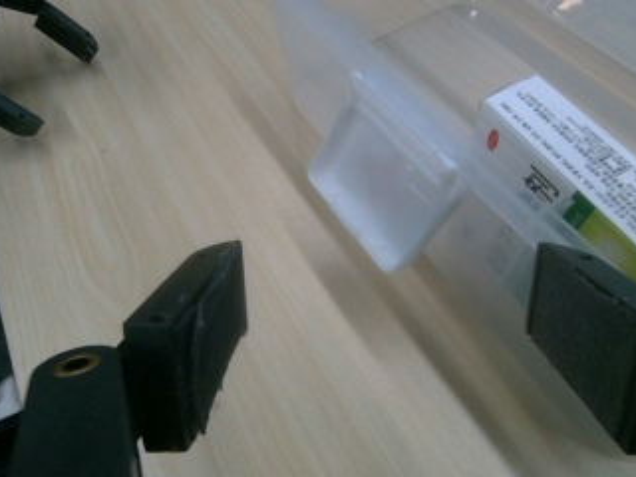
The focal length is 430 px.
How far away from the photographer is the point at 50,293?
0.842 ft

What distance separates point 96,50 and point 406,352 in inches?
12.56

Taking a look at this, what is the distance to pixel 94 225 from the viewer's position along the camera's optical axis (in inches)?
10.92

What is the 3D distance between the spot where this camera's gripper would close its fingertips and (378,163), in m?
0.081

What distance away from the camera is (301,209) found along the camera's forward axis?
0.265 metres

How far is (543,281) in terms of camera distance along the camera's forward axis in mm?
91

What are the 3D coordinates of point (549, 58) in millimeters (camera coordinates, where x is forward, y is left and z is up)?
(306, -171, 133)

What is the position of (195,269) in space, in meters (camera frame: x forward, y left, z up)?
(0.086, 0.024, -0.006)

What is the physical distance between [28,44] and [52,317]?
260mm

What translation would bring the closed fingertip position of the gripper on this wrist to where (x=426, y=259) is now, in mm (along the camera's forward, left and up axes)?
(129, -45, -5)

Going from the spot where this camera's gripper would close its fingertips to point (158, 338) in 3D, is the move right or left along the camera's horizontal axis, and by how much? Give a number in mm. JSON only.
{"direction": "left", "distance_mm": 41}

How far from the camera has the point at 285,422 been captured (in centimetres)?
20.7

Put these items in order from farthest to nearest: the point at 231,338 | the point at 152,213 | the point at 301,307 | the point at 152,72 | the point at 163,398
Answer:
the point at 152,72 > the point at 152,213 > the point at 301,307 > the point at 231,338 > the point at 163,398

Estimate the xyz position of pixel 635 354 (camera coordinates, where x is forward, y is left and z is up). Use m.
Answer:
(0.065, -0.050, -0.019)

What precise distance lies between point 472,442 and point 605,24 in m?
0.325

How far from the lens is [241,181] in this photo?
281 mm

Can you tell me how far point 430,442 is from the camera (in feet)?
0.639

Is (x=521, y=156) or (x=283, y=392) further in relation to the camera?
(x=283, y=392)

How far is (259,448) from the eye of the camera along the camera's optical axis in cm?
20.3

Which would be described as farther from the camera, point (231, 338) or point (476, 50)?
point (476, 50)

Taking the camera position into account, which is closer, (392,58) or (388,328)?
(388,328)

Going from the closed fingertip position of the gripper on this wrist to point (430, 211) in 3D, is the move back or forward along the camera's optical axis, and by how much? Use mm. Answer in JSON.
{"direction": "forward", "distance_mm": 51}

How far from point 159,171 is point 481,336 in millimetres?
224

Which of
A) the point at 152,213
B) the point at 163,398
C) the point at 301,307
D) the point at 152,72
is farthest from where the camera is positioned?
the point at 152,72

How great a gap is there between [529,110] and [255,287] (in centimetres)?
16.2

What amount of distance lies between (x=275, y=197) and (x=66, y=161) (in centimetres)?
15.2

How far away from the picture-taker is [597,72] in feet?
0.967
